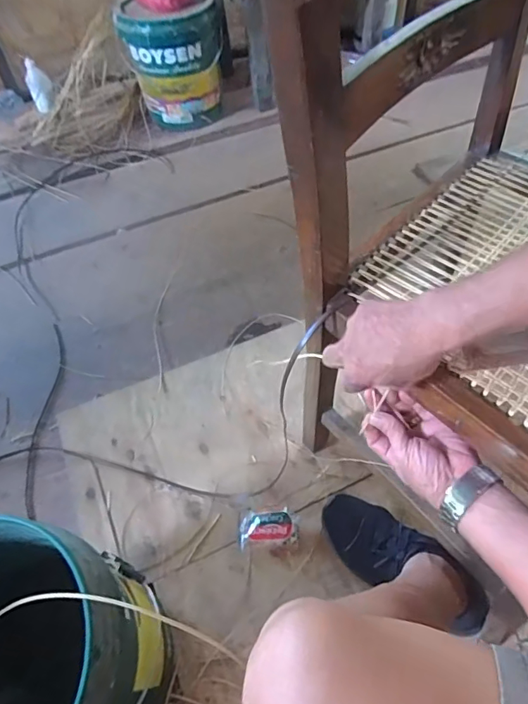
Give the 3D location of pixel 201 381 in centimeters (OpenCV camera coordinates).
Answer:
(-12.9, 6.0, 101.5)

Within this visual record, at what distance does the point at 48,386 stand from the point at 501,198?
0.926 m

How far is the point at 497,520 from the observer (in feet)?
1.364

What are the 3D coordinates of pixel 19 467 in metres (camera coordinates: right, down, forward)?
(-0.458, 0.216, 0.944)

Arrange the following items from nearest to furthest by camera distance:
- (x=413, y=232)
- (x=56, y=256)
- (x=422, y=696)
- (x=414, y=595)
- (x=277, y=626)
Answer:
(x=422, y=696) → (x=277, y=626) → (x=414, y=595) → (x=413, y=232) → (x=56, y=256)

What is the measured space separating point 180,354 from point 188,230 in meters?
0.357

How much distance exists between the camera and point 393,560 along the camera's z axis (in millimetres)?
684

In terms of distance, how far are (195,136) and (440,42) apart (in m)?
1.184

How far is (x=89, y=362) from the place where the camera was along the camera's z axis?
1.087m

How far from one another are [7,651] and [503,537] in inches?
23.07

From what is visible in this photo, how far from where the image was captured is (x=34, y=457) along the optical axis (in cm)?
95.1

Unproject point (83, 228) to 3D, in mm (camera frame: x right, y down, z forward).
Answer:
(-489, -338, 1351)

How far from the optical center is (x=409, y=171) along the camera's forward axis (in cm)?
138.3

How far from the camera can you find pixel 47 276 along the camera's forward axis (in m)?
1.265

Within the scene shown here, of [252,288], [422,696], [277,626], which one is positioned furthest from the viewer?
[252,288]

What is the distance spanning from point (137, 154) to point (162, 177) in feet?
0.421

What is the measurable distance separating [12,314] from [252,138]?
887 millimetres

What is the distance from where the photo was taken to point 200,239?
4.076ft

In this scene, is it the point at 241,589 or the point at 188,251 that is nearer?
the point at 241,589

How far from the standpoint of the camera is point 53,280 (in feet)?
4.124

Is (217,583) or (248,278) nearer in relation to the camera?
(217,583)

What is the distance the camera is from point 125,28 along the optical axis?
1388 mm

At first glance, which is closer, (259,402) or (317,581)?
(317,581)
